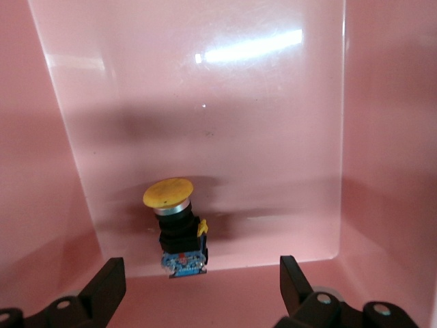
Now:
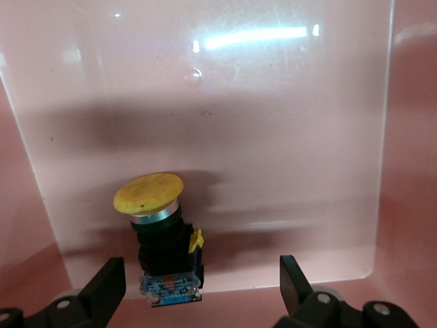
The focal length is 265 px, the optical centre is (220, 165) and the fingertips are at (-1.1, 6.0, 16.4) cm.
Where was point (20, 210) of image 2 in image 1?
[68, 196]
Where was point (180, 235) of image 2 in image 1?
[190, 224]
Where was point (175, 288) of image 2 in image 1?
[186, 263]
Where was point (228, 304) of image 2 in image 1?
[227, 277]
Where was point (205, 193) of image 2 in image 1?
[209, 192]
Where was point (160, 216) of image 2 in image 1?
[176, 210]
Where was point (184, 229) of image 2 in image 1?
[193, 220]
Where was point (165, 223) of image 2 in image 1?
[180, 214]
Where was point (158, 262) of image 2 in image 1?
[174, 243]
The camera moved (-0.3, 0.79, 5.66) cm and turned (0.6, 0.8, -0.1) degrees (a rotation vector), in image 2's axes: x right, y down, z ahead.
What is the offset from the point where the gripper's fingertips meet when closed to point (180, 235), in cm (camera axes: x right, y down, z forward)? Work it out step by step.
In image 1: (190, 224)
Lens distortion: small
Without the rotation = (190, 224) rotated by (-0.6, -0.8, 0.1) degrees = (186, 227)
Shift in y = 227 - 235 = -8 px, too small to triangulate
Depth ≈ 16.4 cm
Right of the camera = (x - centre x) × depth / focal length = (180 - 220) × 16.4 / 265 = -2.5 cm
Down from the camera = (y - centre y) × depth / focal length = (235 - 165) × 16.4 / 265 = 4.3 cm
From the fingertips = (right, down, depth) - fingertips = (-2.5, 4.3, 16.4) - (-1.1, 6.0, 16.4) = (-1.4, -1.7, 0.0) cm
If I closed now, would that point be between the fingertips? maybe
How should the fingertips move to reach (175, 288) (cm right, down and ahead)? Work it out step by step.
In image 1: (186, 263)
Lens distortion: small
Without the rotation = (186, 263) rotated by (-0.6, -0.8, 0.1) degrees = (182, 266)
Shift in y = 266 - 288 = -22 px
Pixels from centre = 266 - 165 = 101 px
Depth = (focal length × move down - pixels from centre × move ahead) / shift = (265 × 0.79 - 101 × 5.66) / (-22) = (209.35 - 571.66) / (-22) = -362.31 / (-22) = 16.5 cm
Right of the camera = (x - centre x) × depth / focal length = (175 - 220) × 16.5 / 265 = -2.8 cm
Down from the camera = (y - centre y) × depth / focal length = (288 - 165) × 16.5 / 265 = 7.7 cm
From the fingertips = (right, down, depth) - fingertips = (-2.8, 7.7, 16.5) - (-1.1, 6.0, 16.4) = (-1.7, 1.7, 0.1) cm
If I closed now, would that point be between the fingertips? maybe
